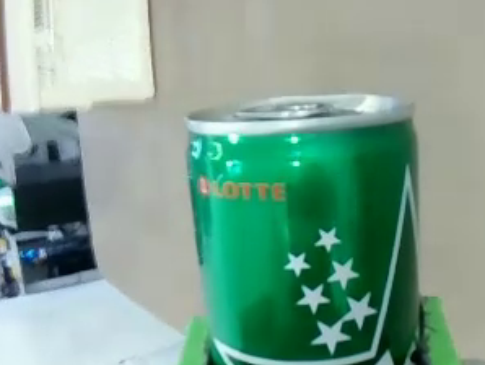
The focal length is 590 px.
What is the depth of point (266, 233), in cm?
10.9
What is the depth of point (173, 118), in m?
0.719
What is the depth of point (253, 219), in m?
0.109
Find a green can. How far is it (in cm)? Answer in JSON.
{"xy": [303, 181], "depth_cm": 10.5}
